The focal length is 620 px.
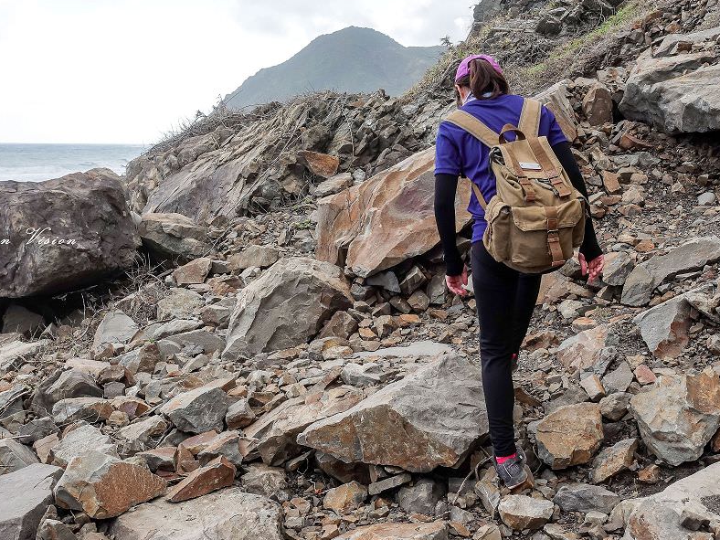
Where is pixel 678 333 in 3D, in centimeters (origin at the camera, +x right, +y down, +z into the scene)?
(175, 35, 337)

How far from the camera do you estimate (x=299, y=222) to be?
7402mm

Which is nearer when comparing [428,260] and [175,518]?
[175,518]

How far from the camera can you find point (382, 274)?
5.26 metres

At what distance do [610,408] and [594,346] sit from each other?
0.72 meters

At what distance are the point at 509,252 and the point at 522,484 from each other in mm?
999

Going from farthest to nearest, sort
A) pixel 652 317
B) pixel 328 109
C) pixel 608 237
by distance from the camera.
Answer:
pixel 328 109 → pixel 608 237 → pixel 652 317

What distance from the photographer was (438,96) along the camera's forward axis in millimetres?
9664

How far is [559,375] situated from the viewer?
3483 millimetres

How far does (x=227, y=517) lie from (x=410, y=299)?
2.80 m

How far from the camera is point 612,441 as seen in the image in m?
2.81

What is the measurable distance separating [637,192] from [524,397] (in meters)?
2.90

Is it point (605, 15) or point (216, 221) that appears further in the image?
point (605, 15)

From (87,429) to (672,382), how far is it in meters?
3.00

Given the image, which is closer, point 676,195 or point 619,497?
point 619,497

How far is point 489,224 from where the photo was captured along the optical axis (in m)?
2.44

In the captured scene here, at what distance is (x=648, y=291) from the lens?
13.2 feet

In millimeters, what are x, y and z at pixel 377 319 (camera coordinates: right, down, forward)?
(143, 390, 4918)

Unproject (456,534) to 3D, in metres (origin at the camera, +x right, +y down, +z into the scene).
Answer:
(0.39, 1.07, 2.53)

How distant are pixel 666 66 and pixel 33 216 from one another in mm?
6583

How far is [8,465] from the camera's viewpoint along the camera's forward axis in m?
3.26

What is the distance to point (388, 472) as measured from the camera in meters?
2.89

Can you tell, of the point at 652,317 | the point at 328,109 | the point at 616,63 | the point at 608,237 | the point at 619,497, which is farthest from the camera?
the point at 328,109
